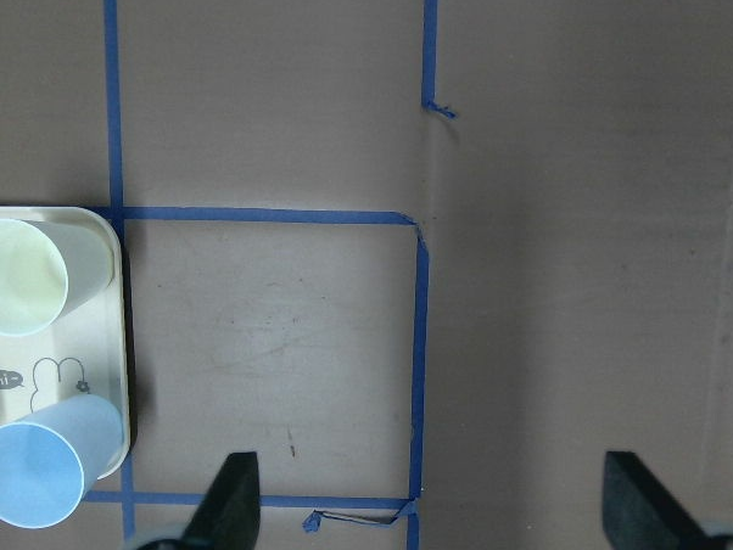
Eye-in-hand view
The fingertips would come level with the cup seen at [46, 269] after a forward move of 29.0 cm.
In the wrist camera image, pointing straight at the cup seen at [46, 269] requires the gripper to move up.
In the photo, the cup seen at [46, 269] is found to the left of the gripper.
